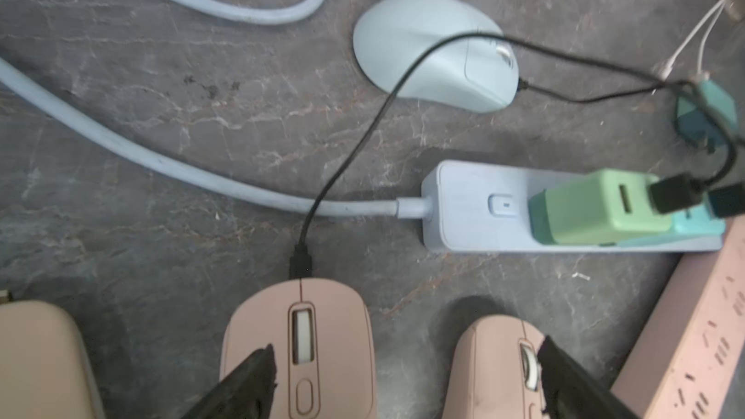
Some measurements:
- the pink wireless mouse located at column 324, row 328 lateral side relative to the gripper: left
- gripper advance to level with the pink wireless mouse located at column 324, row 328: 2.6 cm
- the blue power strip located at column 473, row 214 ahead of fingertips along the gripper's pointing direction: 7.4 cm
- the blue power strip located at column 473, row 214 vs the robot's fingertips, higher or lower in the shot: higher
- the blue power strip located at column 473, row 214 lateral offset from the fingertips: 3.5 cm to the right
